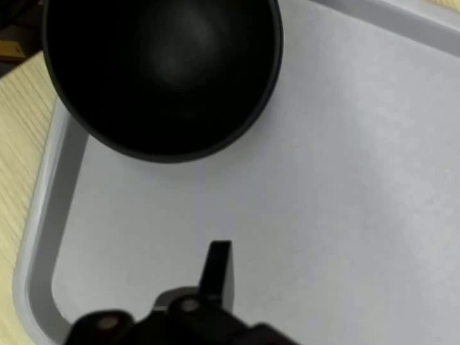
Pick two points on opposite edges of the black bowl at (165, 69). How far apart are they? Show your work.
Actual size: about 11.7 cm
Opposite edges: (48, 71), (278, 71)
Apparent size = 278 - 48 = 230 px
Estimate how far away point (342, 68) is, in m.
0.294
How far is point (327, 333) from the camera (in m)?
0.337
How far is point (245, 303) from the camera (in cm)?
33.3
